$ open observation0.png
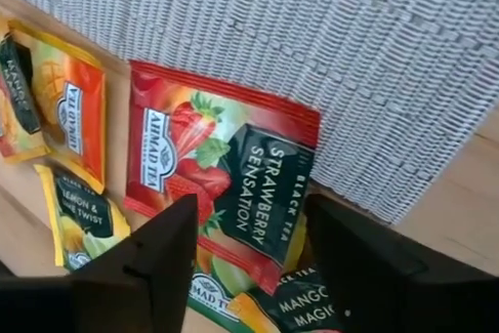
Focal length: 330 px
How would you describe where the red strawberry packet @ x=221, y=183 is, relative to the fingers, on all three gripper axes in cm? Left 1.2 cm / up 0.4 cm / forward 0.9 cm.
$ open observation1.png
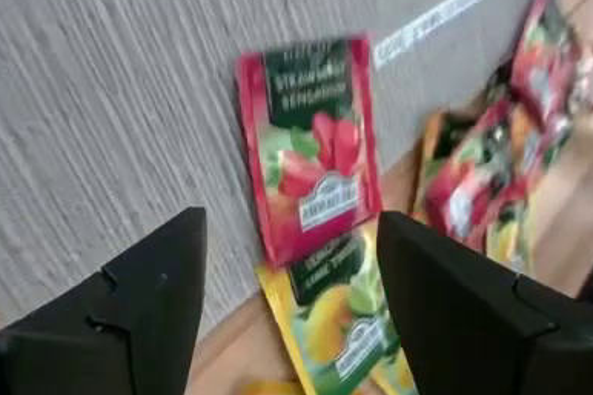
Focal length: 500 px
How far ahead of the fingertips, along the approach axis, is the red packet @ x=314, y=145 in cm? ~7.9 cm.
